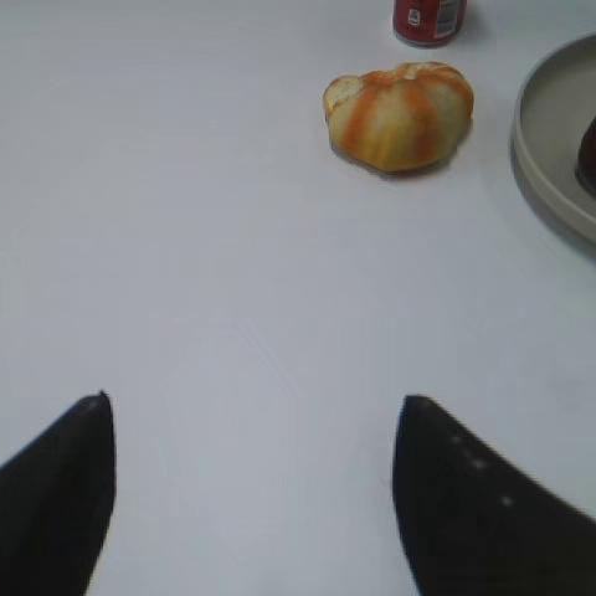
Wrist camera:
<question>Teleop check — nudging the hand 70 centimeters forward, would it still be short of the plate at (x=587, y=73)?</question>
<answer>No</answer>
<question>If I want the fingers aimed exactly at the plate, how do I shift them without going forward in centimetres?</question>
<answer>Right by 24.5 centimeters; up by 5.1 centimeters</answer>
